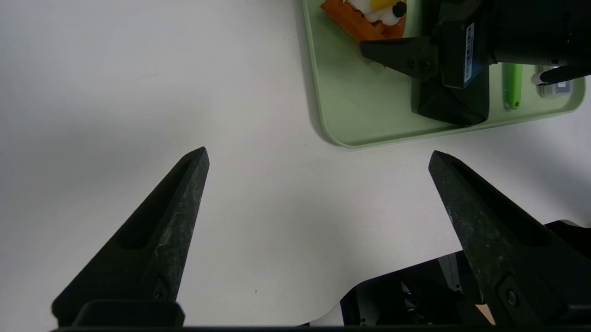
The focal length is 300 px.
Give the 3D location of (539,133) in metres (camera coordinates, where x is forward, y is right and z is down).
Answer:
(0.385, 0.321, -0.046)

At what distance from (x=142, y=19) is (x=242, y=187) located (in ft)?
0.564

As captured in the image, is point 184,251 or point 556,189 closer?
point 184,251

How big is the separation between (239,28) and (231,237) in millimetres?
198

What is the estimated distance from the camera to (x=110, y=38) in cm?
25.1

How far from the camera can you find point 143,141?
0.258 meters

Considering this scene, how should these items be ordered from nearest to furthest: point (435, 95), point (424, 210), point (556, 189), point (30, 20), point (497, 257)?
1. point (497, 257)
2. point (30, 20)
3. point (435, 95)
4. point (424, 210)
5. point (556, 189)

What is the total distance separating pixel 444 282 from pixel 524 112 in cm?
25.1

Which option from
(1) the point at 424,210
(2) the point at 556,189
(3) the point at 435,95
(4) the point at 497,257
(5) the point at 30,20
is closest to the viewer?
(4) the point at 497,257

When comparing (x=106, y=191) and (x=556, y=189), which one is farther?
(x=556, y=189)

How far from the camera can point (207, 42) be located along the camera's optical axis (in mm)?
273

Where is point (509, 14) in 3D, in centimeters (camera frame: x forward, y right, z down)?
(19.0, 13.9, -10.0)

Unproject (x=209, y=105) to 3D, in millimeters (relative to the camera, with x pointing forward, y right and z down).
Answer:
(273, -79, -57)

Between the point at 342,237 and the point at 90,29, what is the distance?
0.297 m

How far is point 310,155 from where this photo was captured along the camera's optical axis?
30.0 centimetres

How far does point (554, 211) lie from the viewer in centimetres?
39.3

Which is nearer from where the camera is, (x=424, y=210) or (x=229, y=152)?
(x=229, y=152)

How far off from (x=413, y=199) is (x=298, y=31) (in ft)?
0.715

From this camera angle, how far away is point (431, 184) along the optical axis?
340 millimetres

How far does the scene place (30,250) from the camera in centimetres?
23.5

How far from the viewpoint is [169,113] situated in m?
0.264

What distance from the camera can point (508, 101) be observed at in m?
0.362

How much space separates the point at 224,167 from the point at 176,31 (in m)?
0.130
